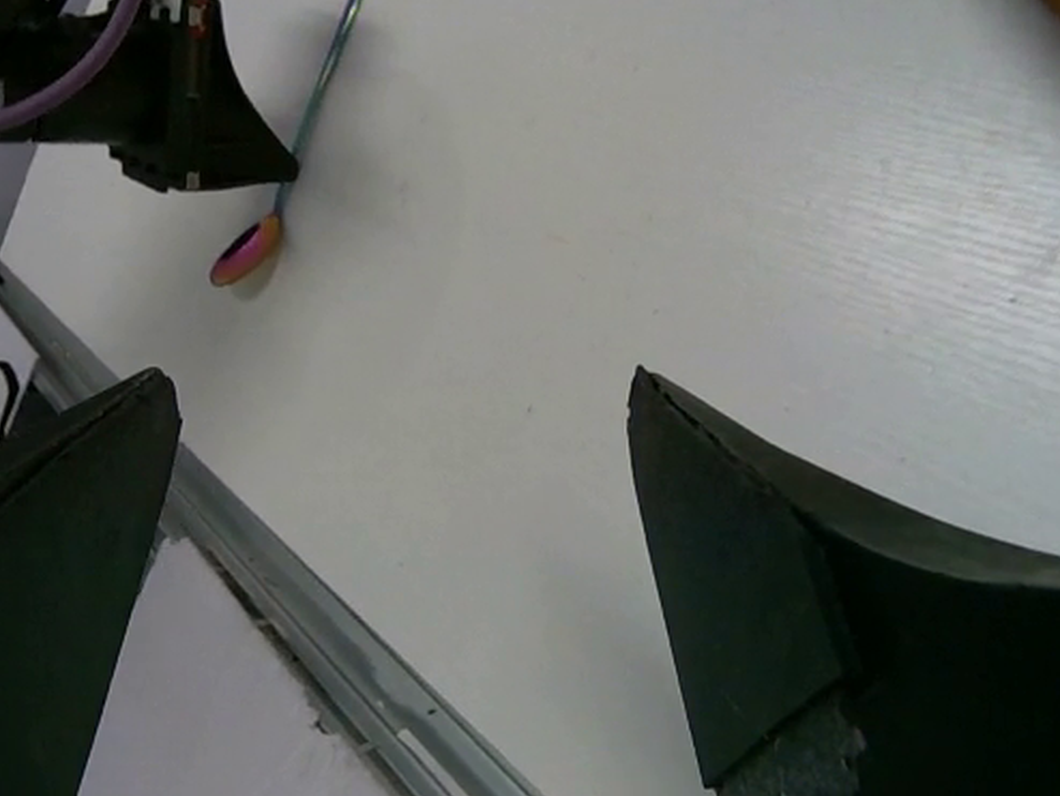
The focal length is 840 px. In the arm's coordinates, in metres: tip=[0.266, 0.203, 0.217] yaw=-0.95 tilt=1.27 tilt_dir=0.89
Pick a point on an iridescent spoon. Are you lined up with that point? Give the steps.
Iridescent spoon: at (249, 252)
Spot straight below the gripper: (791, 466)
Offset right in the image ≈ -0.285 m
Offset up in the image ≈ 0.133 m
Image right, in the arm's axes = (cos(yaw), sin(yaw)) = (cos(-0.95), sin(-0.95)) = (0.582, -0.813)
Image up, in the arm's axes = (-sin(yaw), cos(yaw)) = (0.813, 0.582)
Move = offset right × image right + offset up × image up = -0.285 × (0.582, -0.813) + 0.133 × (0.813, 0.582) = (-0.058, 0.309) m
Target = tip + move = (0.266, 0.203) + (-0.058, 0.309) = (0.208, 0.512) m
Distance to move = √((-0.058)² + 0.309²) = 0.314 m
Lined up (within 0.02 m)? 0.314 ≥ 0.02, so no
